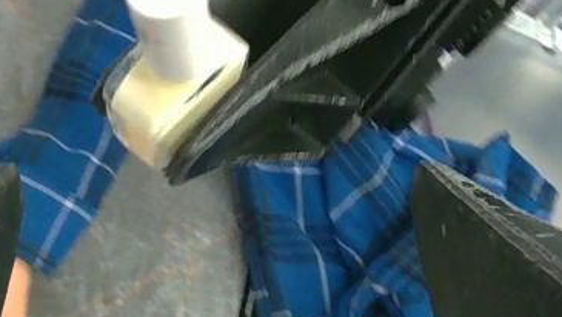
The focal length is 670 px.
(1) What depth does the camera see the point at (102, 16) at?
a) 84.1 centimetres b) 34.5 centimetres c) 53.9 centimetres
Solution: c)
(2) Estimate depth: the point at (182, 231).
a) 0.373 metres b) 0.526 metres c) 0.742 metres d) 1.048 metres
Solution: b)
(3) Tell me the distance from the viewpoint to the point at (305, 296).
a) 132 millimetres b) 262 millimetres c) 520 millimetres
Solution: c)
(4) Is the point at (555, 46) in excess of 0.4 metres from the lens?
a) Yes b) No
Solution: a)
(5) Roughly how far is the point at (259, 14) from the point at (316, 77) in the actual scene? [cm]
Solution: 3.1 centimetres
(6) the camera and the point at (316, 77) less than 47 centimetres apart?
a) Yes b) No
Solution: a)
